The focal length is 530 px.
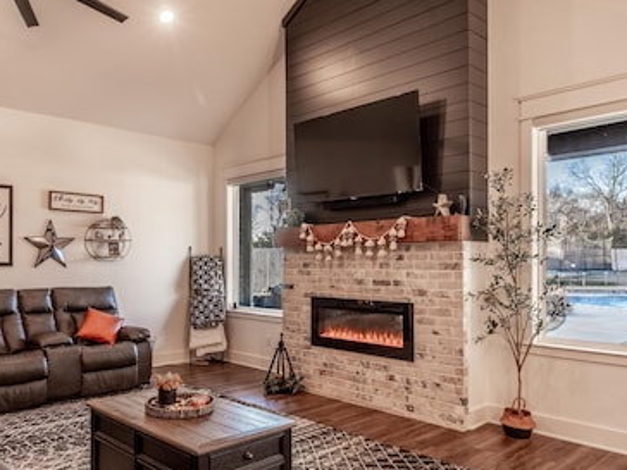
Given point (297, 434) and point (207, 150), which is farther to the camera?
point (207, 150)

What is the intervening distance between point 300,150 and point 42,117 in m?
2.85

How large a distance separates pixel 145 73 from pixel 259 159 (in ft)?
5.22

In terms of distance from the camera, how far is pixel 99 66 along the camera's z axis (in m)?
5.34

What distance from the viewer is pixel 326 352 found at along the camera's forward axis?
16.7 feet

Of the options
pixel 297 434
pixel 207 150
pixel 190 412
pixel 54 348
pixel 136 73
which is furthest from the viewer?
pixel 207 150

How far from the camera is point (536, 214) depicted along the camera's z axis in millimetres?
4305

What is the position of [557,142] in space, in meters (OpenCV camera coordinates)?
(1.83, -0.69, 4.30)

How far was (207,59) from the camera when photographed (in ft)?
19.1

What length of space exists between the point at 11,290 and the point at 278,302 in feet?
9.52

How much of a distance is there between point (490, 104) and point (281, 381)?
10.1ft

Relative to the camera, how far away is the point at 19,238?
5346mm

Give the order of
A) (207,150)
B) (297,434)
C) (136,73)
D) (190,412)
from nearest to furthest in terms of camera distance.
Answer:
(190,412) < (297,434) < (136,73) < (207,150)

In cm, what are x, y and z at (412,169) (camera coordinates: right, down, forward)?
(77, -51, 436)

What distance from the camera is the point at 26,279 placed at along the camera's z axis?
538cm

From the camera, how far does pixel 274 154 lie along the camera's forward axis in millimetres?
6206

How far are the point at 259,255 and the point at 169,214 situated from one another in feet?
4.08

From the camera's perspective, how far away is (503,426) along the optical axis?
402 cm

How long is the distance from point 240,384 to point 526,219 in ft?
10.2

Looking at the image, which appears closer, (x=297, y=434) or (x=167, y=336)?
(x=297, y=434)

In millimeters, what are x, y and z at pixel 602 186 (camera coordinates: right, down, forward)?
(2072, -335, 4111)

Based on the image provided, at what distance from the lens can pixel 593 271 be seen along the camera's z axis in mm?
4120

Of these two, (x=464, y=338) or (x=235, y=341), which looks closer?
(x=464, y=338)
